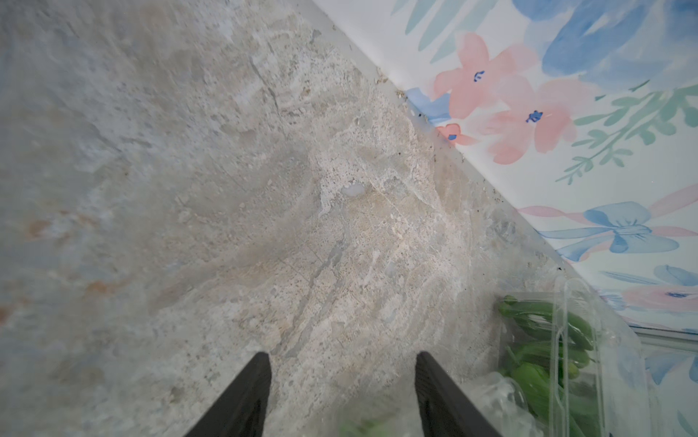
Looking at the gripper, is the pepper-filled container at x=573, y=360 off to its left or its right? Answer: Right
Along the approach vector, what's the offset from the TCP to the pepper-filled container at x=573, y=360? Answer: 88mm
does the pepper at x=520, y=310 fall within 490mm of gripper tips
(Y/N) Answer: Y
